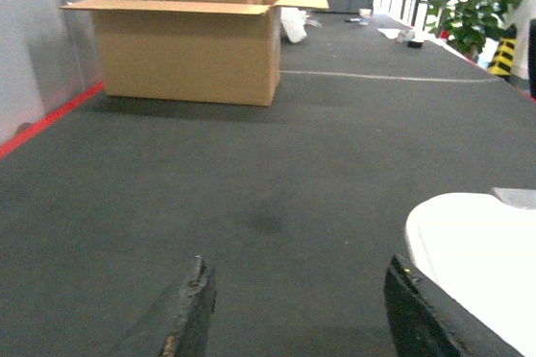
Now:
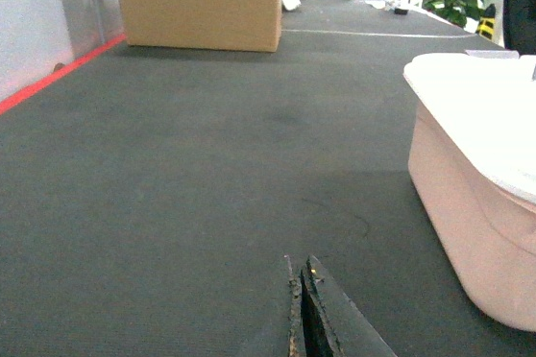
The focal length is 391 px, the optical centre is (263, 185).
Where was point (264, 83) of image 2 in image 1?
[249, 156]
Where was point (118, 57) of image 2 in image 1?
[90, 114]
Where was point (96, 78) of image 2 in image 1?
[58, 147]
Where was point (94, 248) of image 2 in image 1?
out of view
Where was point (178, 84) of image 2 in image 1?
[148, 159]
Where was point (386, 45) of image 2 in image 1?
[396, 95]
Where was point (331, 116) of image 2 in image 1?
[322, 217]
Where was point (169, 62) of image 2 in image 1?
[147, 122]
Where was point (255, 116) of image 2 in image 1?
[228, 216]
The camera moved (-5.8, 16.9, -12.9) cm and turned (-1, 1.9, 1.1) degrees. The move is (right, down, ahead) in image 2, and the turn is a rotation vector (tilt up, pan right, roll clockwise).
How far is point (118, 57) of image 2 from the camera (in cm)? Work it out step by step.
Match in image 1: (90, 114)
Lens distortion: small
With the camera's turn undone = (90, 114) rotated by (1, -1.9, -1.1) degrees = (72, 109)
Disparity in y = 109 − 57 = 52 px
Pixels from centre = 109 − 185 = -76 px
Depth = (focal length × move down − pixels from centre × move ahead) ÷ disparity = (391 × 16.9 − (-76) × (-12.9)) ÷ 52 = (6607.9 − 980.4) ÷ 52 = 5627.5 ÷ 52 = 108.2 cm
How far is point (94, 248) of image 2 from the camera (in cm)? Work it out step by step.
Match in image 1: out of view, so can't triangulate
Depth ≈ 41.8 cm
